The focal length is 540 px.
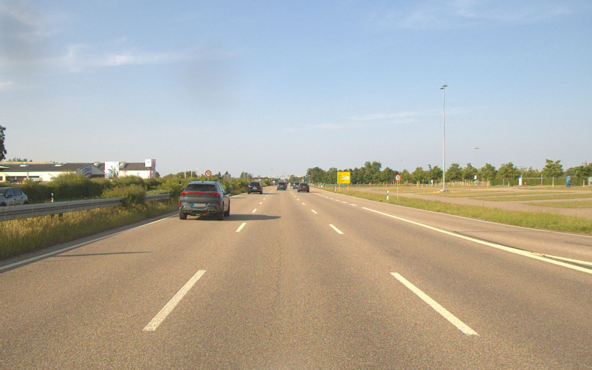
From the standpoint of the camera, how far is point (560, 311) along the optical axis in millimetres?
6701

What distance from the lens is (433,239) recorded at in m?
15.8

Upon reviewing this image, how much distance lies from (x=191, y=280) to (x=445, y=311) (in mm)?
3976

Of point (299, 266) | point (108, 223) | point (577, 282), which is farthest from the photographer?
point (108, 223)

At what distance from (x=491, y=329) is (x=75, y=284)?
6.00m

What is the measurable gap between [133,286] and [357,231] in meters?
11.3

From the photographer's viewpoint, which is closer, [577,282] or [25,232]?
[577,282]

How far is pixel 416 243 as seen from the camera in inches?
583

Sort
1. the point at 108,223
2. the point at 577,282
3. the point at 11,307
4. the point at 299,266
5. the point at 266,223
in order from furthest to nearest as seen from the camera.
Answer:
the point at 266,223
the point at 108,223
the point at 299,266
the point at 577,282
the point at 11,307

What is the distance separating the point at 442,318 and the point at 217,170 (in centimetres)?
4452

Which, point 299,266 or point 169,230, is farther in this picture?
point 169,230

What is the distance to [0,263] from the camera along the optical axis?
1002cm

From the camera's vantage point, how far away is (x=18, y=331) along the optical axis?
557cm

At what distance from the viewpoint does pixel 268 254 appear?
1206 centimetres

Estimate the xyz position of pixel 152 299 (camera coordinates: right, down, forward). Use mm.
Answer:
(-1889, 1443, 7169)

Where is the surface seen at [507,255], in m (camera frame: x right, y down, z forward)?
(4.78, 1.52, 12.21)

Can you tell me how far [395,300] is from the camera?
7307 mm

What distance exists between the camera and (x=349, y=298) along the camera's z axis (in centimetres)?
737

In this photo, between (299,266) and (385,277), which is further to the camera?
(299,266)

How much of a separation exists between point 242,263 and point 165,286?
2.58 meters

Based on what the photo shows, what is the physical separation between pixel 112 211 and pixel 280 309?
16.3 metres

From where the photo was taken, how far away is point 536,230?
19.7 m

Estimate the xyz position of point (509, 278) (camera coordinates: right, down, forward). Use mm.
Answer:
(3550, 1490, 9024)
